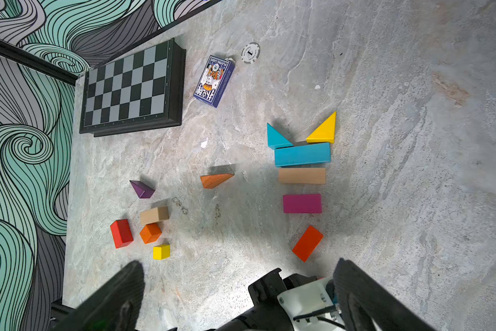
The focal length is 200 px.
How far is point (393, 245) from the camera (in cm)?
27.6
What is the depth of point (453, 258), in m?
0.249
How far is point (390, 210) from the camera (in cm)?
28.2
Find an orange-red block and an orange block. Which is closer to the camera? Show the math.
Orange-red block: pixel (123, 238), depth: about 48.0 cm
Orange block: pixel (311, 239), depth: about 31.8 cm
Compare the depths: 31.8 < 48.0
Closer: orange block
